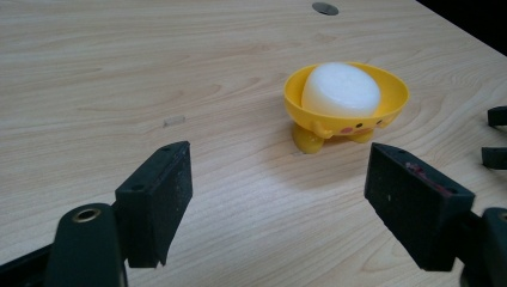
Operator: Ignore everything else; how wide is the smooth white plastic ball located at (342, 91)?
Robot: 6.3 cm
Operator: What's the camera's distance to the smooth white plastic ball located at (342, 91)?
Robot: 21.4 cm
